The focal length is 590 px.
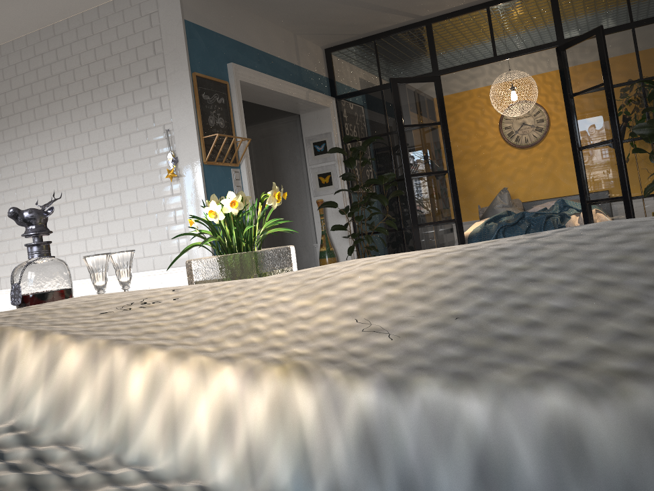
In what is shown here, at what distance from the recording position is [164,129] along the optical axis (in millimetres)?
4931

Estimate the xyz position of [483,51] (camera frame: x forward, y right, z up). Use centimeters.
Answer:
(645, 174, 215)

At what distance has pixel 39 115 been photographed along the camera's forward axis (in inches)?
219

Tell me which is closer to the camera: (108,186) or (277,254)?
(277,254)

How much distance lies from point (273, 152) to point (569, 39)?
3.88m

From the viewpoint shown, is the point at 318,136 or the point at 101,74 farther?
the point at 318,136

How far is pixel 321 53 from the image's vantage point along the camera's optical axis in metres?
7.19

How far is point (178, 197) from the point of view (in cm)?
491

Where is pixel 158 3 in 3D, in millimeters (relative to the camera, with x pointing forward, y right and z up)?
(4864, -1422, 2036)

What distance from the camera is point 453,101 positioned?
927 cm

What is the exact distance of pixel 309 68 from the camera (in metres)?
6.82

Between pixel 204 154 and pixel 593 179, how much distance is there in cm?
387

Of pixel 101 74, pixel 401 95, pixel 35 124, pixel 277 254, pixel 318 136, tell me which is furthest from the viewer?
pixel 318 136

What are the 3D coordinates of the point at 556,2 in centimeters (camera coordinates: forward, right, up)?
(608, 242, 255)

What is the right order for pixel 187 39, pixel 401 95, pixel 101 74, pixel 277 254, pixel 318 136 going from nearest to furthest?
pixel 277 254 < pixel 187 39 < pixel 101 74 < pixel 401 95 < pixel 318 136

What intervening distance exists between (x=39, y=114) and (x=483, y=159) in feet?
20.6

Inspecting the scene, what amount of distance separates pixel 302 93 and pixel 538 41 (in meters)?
2.60

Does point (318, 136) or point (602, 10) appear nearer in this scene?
point (602, 10)

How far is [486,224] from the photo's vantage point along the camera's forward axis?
7.21m

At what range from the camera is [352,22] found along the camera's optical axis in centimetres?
647

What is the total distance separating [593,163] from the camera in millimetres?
5933

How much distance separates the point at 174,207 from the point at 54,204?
143 centimetres

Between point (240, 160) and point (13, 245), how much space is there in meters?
2.49
